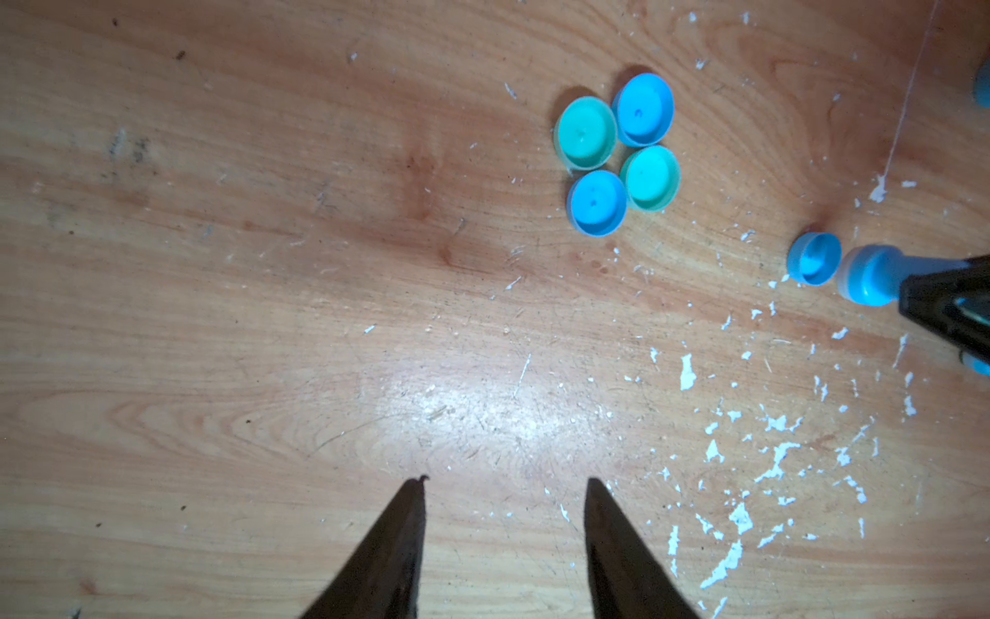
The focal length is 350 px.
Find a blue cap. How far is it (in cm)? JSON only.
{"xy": [596, 198], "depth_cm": 15.7}
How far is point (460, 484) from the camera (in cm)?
17.7
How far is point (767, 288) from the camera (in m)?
0.188
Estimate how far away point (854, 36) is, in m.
0.168
